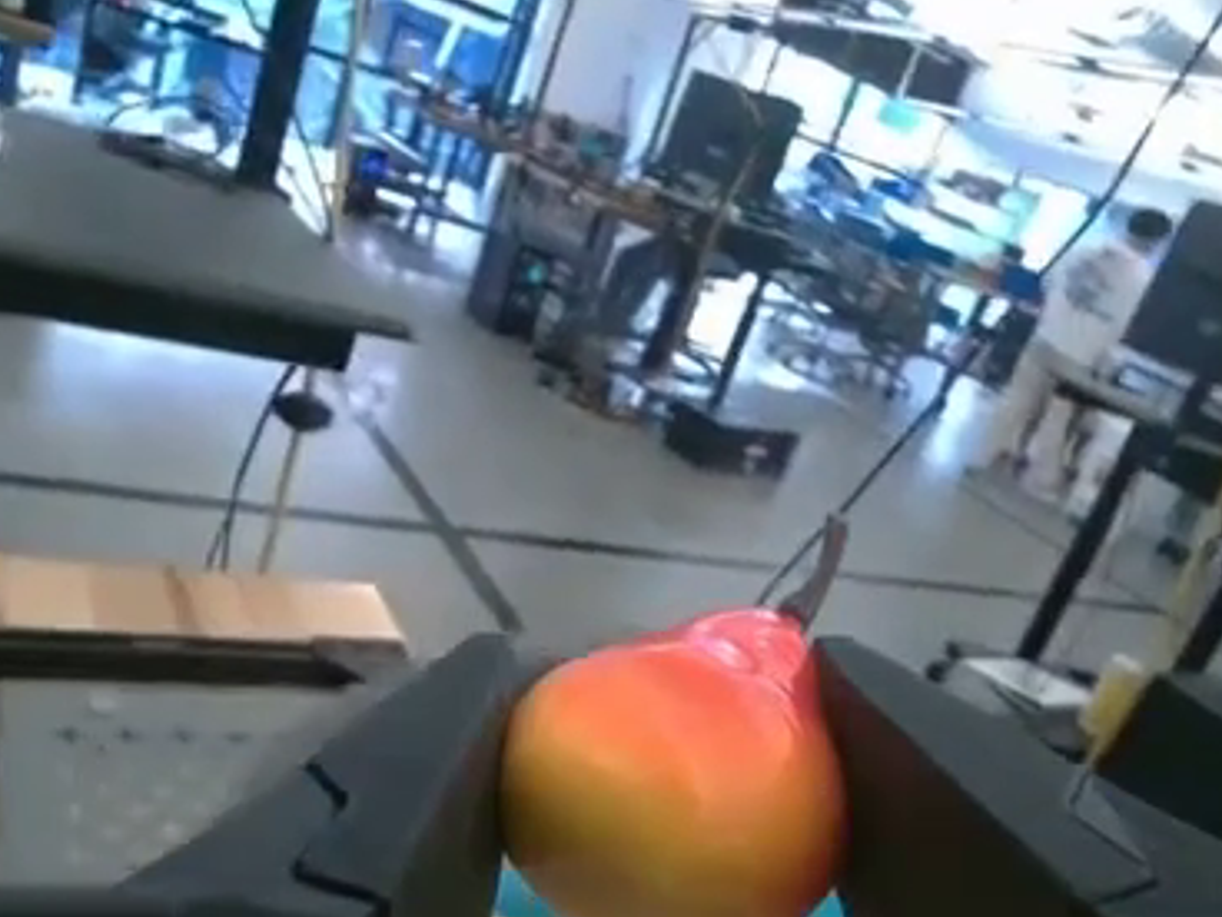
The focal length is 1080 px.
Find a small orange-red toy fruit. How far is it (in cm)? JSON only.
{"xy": [672, 782], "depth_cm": 8.6}
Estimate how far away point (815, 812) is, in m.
0.088
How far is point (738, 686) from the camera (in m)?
0.092
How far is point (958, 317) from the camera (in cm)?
479.3
